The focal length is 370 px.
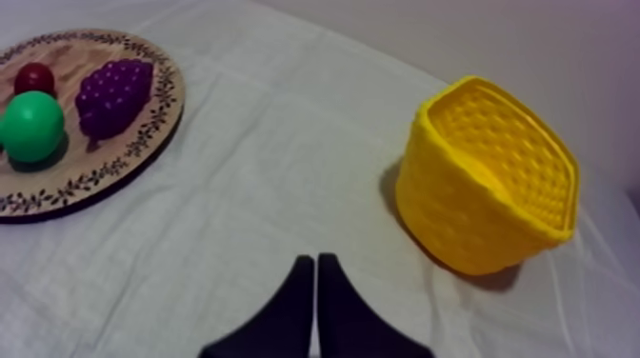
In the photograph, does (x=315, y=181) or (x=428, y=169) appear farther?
(x=315, y=181)

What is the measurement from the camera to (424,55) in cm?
58.1

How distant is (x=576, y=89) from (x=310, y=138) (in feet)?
1.648

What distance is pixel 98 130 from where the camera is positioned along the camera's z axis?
0.281m

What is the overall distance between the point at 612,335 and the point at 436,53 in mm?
506

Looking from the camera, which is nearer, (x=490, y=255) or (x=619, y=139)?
(x=490, y=255)

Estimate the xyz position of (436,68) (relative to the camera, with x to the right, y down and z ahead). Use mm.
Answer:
(179, -190, 589)

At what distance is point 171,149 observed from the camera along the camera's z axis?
318 mm

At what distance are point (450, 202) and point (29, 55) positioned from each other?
0.504 meters

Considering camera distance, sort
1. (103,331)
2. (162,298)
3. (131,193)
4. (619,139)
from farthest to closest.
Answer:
(619,139)
(131,193)
(162,298)
(103,331)

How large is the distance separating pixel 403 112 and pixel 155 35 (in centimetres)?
35.1

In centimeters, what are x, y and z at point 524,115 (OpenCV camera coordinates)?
(23.5, -7.9, 40.2)

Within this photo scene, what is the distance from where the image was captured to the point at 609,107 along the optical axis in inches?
21.26

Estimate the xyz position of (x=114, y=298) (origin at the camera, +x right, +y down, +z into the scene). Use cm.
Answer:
(-14.9, 8.1, 21.4)

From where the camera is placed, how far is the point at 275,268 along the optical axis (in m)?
0.276

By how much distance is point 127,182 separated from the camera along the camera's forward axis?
278mm

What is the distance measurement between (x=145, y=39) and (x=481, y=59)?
51.5cm

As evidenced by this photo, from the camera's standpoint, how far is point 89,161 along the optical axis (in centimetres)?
26.8

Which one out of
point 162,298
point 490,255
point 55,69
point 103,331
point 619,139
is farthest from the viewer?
point 619,139

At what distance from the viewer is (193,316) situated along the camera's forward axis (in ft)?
0.750

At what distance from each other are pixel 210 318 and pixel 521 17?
1.965 ft

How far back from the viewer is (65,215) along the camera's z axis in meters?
0.237

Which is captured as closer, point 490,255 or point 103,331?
point 103,331
